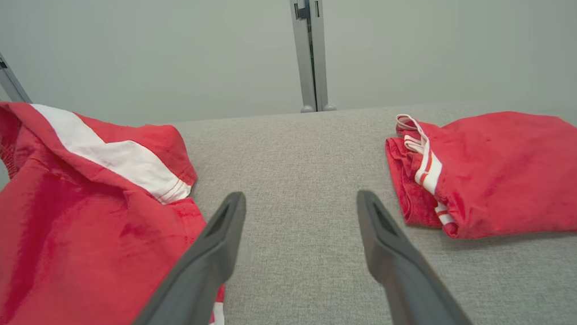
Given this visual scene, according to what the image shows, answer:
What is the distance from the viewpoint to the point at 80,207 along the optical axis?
0.909 ft

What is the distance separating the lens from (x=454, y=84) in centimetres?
75.3

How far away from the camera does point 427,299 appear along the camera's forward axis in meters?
0.065

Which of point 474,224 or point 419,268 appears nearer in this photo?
point 419,268

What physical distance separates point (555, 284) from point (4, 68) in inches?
55.35

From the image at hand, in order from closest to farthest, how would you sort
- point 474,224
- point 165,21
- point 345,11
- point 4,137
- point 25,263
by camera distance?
point 474,224 < point 25,263 < point 4,137 < point 345,11 < point 165,21

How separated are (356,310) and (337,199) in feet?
0.364

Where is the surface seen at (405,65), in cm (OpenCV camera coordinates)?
(30.7, -25.4, 74.6)

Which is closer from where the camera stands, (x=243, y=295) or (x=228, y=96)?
(x=243, y=295)

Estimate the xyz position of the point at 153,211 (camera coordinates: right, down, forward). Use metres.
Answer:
(-0.118, 0.043, 0.245)

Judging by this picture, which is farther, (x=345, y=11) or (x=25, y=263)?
(x=345, y=11)

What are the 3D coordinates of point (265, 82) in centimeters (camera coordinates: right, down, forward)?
(-6.8, -23.2, 83.4)

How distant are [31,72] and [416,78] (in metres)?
1.203

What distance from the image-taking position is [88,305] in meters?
0.195

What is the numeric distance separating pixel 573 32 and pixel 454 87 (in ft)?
0.919

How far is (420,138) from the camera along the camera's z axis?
318 millimetres

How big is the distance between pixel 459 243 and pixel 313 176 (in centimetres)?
15.2

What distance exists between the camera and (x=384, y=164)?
31.6 cm

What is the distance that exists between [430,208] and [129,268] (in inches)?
9.89

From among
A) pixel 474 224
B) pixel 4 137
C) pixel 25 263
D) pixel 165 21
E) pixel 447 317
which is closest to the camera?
pixel 447 317

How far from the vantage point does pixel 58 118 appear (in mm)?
313

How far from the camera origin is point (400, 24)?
0.698 metres

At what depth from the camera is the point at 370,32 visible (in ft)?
2.359
